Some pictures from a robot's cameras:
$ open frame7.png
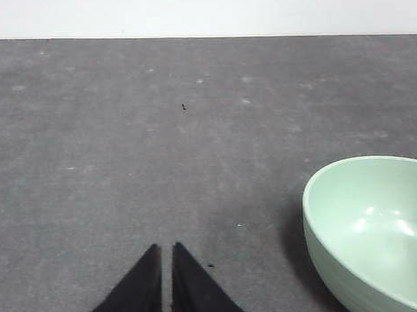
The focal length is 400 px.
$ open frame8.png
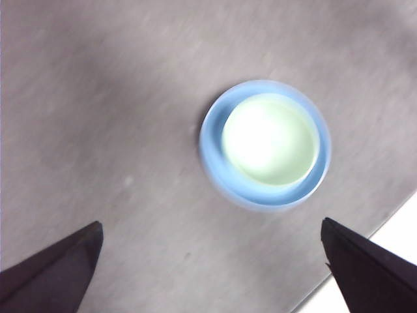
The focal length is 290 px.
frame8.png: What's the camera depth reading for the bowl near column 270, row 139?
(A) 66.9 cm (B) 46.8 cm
(B) 46.8 cm
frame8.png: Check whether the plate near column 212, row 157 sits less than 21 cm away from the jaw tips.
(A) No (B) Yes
(A) No
